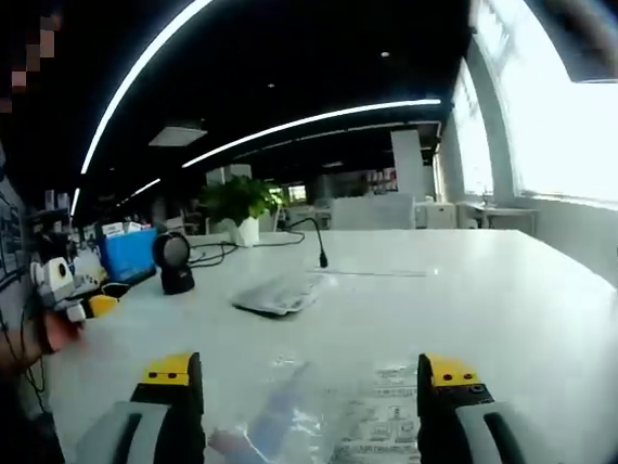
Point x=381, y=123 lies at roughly 15 feet from the camera.
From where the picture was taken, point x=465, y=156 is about 9 feet away.
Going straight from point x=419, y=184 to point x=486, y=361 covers 18 feet.
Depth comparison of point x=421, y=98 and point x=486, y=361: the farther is point x=421, y=98.
